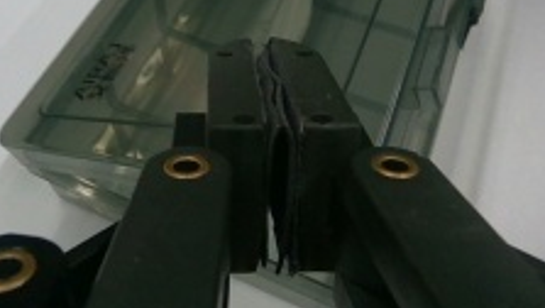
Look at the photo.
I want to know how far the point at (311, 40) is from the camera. Close to 10.2 in.
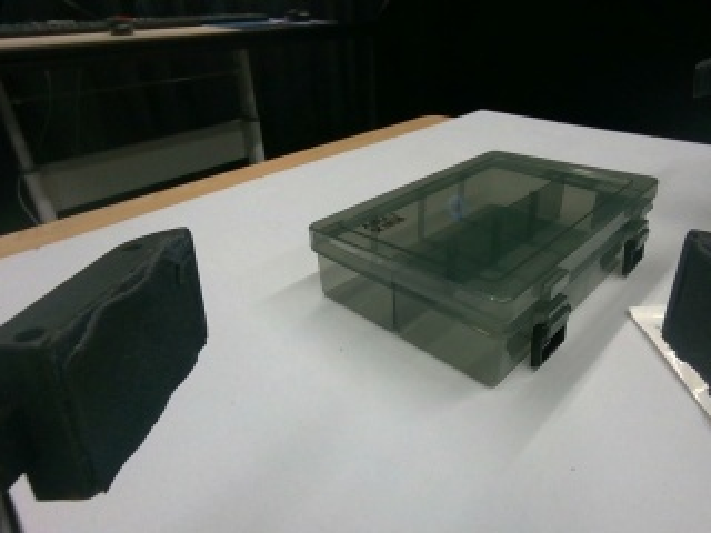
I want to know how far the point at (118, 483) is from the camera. Close to 7.7 in.
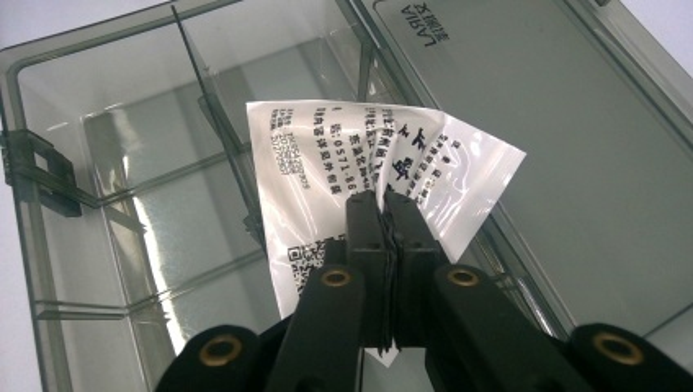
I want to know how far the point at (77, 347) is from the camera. Close to 5.2 in.
